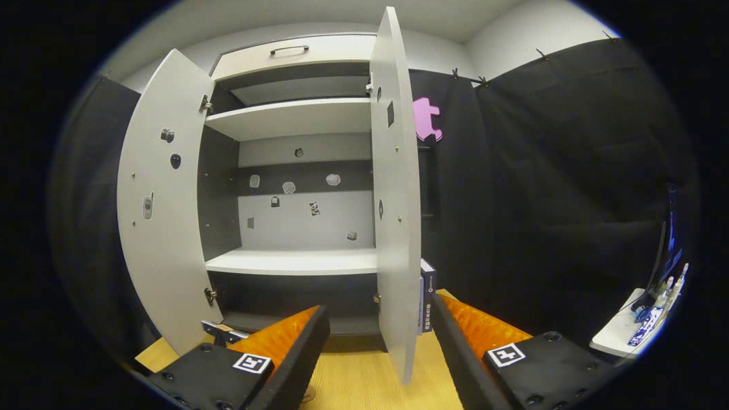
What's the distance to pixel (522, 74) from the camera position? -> 79.9 centimeters
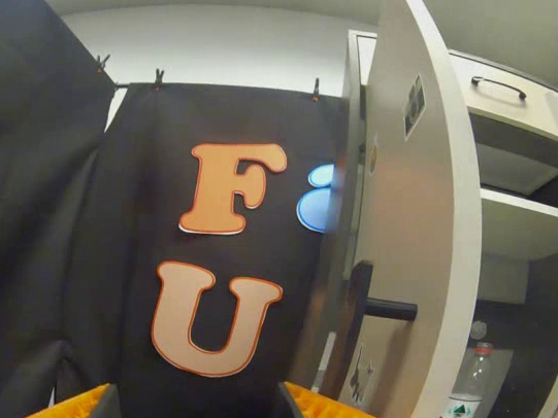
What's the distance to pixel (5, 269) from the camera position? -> 51.8 centimeters
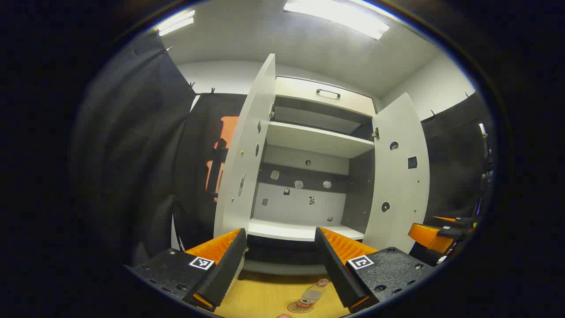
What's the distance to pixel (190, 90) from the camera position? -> 85.0 centimeters
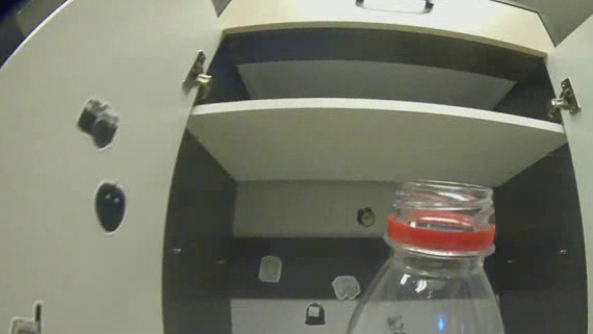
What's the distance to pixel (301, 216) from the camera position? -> 59.6 centimeters
